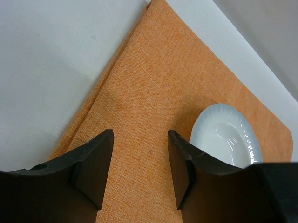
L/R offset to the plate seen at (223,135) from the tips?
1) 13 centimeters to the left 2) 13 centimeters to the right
2)
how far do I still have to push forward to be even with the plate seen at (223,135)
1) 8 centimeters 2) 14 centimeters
1)
